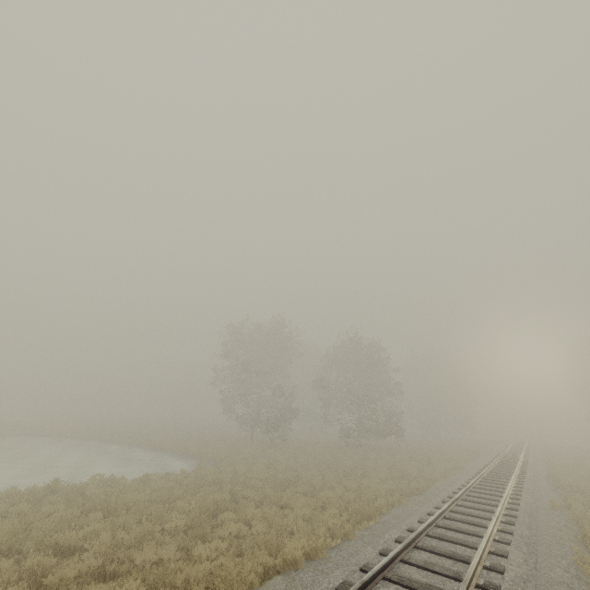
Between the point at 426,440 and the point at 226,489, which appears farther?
the point at 426,440

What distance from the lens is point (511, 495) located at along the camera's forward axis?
1386 centimetres

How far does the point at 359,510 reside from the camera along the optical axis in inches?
443

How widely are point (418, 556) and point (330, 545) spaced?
7.40 ft

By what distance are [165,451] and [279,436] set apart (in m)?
10.8

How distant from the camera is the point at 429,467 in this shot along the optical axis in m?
22.2

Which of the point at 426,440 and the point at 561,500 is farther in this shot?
the point at 426,440

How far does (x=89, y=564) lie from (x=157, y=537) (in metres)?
2.04

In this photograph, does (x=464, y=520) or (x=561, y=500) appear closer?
(x=464, y=520)

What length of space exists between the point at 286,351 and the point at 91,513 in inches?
975

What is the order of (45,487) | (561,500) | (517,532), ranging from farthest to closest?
(561,500), (45,487), (517,532)

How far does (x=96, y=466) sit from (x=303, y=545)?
59.4 ft

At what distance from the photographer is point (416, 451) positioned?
3122 cm

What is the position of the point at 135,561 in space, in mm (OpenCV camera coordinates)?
(-3969, 6623, 7320)

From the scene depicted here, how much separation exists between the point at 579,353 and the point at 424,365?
2313cm

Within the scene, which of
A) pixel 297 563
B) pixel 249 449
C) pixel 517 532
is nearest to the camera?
pixel 297 563

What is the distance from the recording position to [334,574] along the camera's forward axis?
6477 mm

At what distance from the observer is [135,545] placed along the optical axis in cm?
803

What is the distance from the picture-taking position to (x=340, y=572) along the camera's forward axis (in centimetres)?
652

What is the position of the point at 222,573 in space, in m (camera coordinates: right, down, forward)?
(-1.45, 5.58, 5.90)
